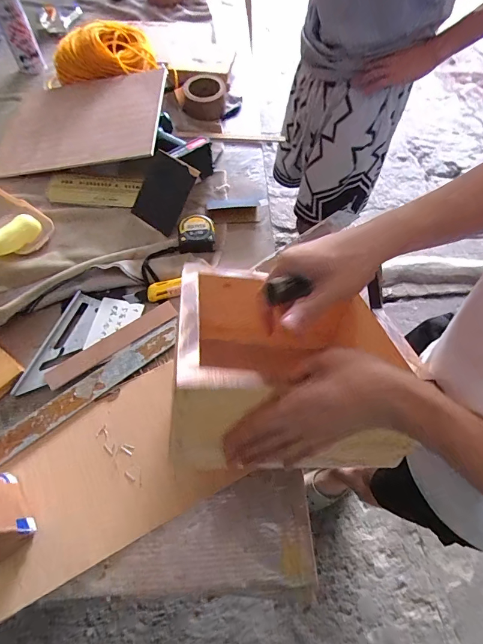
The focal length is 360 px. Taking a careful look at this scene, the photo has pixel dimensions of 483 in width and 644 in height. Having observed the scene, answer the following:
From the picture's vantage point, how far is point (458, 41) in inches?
25.61

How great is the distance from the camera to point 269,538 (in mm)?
461

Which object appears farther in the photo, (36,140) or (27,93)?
(27,93)

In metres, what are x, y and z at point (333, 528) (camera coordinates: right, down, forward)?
(0.283, 0.630, 1.126)

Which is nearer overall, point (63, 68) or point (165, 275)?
point (165, 275)

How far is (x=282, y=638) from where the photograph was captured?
100.2cm

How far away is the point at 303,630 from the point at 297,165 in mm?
1293

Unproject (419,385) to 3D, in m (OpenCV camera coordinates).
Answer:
(0.137, 0.048, 0.281)

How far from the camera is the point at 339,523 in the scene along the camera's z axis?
113.2cm

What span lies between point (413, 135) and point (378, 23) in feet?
5.666

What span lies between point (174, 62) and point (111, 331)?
41.39 inches

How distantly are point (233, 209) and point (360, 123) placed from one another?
378 millimetres

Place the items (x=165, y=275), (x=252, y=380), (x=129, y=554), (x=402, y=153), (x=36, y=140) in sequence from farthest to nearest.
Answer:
(x=402, y=153) → (x=36, y=140) → (x=165, y=275) → (x=129, y=554) → (x=252, y=380)

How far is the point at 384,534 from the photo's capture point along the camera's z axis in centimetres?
111.6

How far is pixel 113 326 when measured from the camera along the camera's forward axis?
23.07 inches

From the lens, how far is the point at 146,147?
73.6 cm

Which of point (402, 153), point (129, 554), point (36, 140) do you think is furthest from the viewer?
point (402, 153)

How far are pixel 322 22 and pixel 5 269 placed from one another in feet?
2.625

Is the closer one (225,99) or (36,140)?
(36,140)

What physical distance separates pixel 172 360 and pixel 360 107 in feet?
2.222

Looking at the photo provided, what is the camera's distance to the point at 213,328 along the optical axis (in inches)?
19.98

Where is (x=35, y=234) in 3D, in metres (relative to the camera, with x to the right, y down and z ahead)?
(-0.368, -0.156, 0.648)

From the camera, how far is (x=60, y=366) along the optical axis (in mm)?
548
